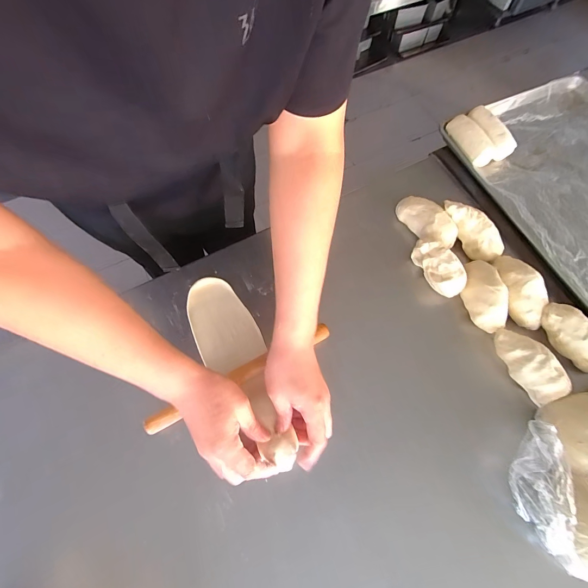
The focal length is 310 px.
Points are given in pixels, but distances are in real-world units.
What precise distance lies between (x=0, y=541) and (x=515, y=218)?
0.950m

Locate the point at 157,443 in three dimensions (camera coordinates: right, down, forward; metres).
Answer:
(-0.205, 0.225, 0.462)

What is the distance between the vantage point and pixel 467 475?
0.471 m

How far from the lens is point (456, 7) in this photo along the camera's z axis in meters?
2.040

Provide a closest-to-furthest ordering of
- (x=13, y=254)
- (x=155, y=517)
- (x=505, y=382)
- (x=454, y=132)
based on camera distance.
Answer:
(x=13, y=254) < (x=155, y=517) < (x=505, y=382) < (x=454, y=132)

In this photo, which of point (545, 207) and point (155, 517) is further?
point (545, 207)

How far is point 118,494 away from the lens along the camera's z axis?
438mm

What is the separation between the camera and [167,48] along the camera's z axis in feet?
0.613

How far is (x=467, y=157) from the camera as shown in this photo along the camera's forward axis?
63.0 cm

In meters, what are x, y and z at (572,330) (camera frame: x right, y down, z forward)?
(0.428, 0.056, 0.473)

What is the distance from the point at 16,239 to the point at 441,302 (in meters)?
0.598

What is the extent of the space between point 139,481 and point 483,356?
1.867ft

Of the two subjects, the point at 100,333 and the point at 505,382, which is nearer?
the point at 100,333

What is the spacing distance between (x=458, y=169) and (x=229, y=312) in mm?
565

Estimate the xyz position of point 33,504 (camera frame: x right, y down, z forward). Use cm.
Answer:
(-35.3, 28.6, 41.8)

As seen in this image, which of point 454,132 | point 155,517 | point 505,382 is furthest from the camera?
point 454,132

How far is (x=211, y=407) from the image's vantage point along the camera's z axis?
36.2 cm

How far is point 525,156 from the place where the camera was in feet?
2.190

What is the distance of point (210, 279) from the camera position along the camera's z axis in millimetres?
532

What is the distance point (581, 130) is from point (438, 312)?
1.891ft

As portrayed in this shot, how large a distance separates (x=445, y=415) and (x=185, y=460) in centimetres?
42.1

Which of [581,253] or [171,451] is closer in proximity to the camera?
[171,451]

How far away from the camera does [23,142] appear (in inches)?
8.63
